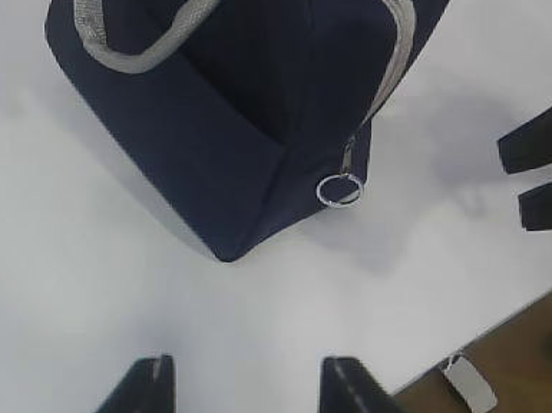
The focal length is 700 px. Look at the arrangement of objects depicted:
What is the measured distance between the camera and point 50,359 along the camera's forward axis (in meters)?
0.412

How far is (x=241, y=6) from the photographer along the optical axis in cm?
35.5

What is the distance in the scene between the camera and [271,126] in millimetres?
383

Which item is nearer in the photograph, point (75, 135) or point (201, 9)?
point (201, 9)

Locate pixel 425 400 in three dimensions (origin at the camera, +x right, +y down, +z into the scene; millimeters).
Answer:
(275, 360, 1322)

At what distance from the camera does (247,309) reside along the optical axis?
18.23 inches

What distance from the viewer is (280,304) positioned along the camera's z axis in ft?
1.542

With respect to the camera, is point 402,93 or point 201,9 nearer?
point 201,9

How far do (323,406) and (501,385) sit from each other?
138.0 centimetres

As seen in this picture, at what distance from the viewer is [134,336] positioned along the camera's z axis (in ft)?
1.421

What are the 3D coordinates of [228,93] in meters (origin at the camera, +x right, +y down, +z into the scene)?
(-0.026, -0.063, 0.393)

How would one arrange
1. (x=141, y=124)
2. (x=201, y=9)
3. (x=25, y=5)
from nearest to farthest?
(x=201, y=9) → (x=141, y=124) → (x=25, y=5)

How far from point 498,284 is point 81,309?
11.66 inches

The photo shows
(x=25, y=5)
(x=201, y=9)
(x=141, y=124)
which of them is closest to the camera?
(x=201, y=9)

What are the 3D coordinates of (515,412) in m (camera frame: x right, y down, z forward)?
(0.450, 0.389, 1.361)

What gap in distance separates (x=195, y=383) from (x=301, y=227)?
145mm

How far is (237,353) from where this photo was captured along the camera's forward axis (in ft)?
1.450

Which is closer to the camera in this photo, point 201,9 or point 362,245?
point 201,9

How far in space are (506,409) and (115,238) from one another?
1102mm

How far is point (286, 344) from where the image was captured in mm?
454

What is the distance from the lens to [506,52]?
69.1 cm

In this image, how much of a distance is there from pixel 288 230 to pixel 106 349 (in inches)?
6.20

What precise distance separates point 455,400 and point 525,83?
831mm
